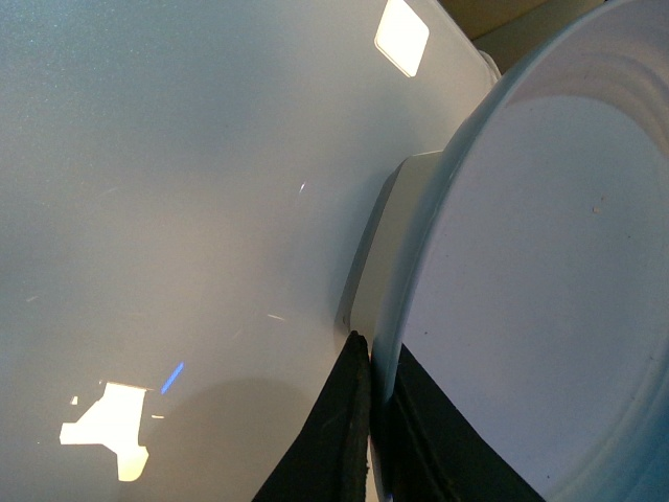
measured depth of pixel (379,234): 0.475m.
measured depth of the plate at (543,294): 0.145m.
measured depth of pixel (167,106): 0.350m.
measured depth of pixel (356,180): 0.471m.
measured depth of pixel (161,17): 0.344m.
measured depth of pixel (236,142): 0.388m.
